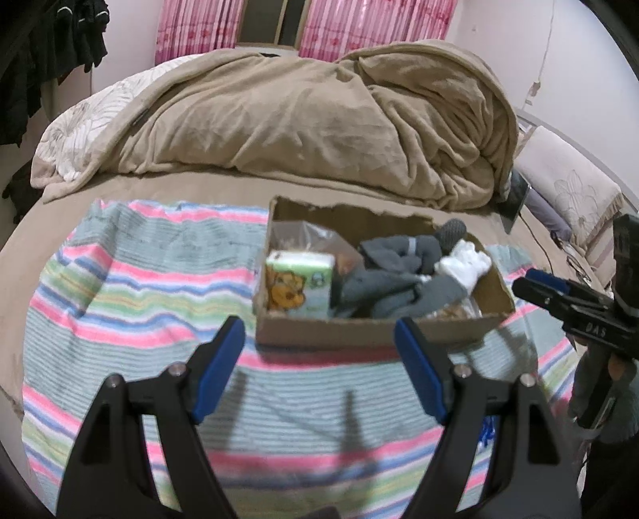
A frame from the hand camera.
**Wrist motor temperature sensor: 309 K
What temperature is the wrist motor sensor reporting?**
309 K

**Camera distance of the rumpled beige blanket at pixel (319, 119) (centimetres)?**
38.4

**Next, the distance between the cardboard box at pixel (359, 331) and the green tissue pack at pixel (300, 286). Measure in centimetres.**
5.3

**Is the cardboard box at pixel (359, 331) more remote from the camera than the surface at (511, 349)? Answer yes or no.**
no

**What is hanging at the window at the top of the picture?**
Pink patterned curtains

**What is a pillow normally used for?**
It supports a person's head while they sleep or rest.

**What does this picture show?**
A gripper's jaws reach over a bed where an open box of socks and small items sits on a striped cloth, with a bunched-up beige blanket behind it.

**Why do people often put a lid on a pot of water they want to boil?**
The lid traps heat, so the water boils sooner.

